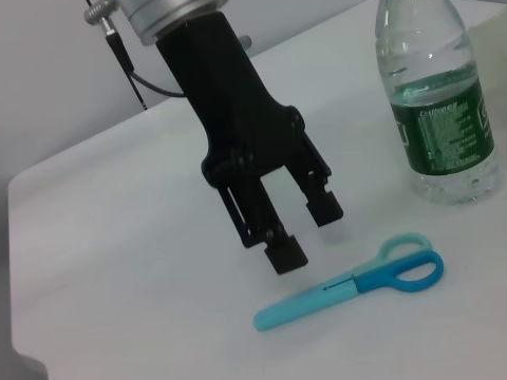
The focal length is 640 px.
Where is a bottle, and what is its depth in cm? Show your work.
Pixel: (424, 50)
Edges: (383, 82), (473, 58)
Span in the image = √((473 − 383)² + (82 − 58)²) = 93 px
Real span ≈ 5.7 cm
Depth = focal length × real span ÷ span in the image = 640 × 5.7 ÷ 93 = 39.2 cm
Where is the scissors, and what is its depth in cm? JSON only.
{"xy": [379, 273], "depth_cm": 39.7}
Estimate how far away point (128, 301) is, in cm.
48.5
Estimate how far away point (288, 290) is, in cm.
42.7
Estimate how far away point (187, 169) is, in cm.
66.0
